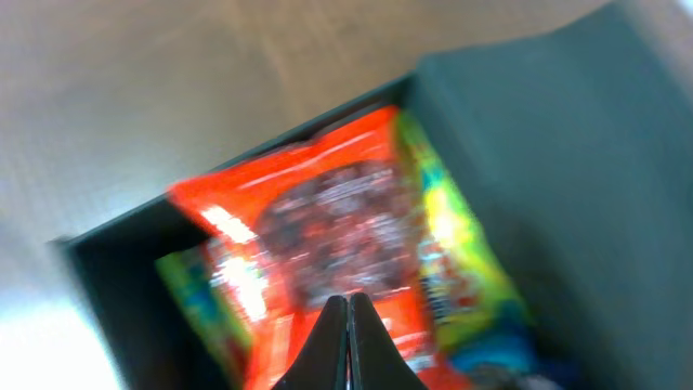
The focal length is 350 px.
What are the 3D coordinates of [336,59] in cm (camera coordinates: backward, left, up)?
(-25.8, 0.5, 9.9)

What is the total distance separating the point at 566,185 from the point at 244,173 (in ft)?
0.570

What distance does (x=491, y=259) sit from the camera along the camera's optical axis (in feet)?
0.675

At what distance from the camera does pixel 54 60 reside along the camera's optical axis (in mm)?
238

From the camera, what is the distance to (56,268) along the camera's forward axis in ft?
0.697

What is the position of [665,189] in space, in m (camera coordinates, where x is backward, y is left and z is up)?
(-0.264, -0.244, 0.003)

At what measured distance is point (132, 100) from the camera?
0.237 meters

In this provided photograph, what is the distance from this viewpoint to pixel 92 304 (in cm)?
13.7

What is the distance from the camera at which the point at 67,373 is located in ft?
0.663

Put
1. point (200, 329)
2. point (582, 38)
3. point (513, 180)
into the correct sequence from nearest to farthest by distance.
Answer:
point (513, 180), point (200, 329), point (582, 38)

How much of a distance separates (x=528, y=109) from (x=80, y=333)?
11.71 inches

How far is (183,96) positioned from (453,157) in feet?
0.603

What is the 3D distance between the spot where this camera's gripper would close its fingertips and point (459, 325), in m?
0.138

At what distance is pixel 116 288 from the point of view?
156mm

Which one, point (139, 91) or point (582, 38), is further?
point (582, 38)

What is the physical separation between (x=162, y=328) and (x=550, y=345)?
0.676 feet

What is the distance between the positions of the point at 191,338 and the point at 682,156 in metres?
0.374

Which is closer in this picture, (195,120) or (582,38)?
(195,120)

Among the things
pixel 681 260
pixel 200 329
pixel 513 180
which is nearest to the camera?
pixel 513 180

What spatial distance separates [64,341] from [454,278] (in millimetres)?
233

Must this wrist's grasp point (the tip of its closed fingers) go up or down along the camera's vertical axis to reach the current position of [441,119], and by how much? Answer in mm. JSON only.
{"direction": "up", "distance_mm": 71}

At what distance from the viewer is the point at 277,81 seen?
250 millimetres

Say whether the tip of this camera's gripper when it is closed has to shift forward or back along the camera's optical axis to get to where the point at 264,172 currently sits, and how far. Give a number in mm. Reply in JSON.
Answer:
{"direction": "forward", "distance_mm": 71}

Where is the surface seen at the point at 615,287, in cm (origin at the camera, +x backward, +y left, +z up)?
(-17.8, -14.0, -4.8)

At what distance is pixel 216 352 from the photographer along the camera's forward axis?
0.196 metres

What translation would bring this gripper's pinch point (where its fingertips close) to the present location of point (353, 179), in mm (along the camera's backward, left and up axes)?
(-80, -5, 42)

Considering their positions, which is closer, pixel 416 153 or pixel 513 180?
pixel 513 180
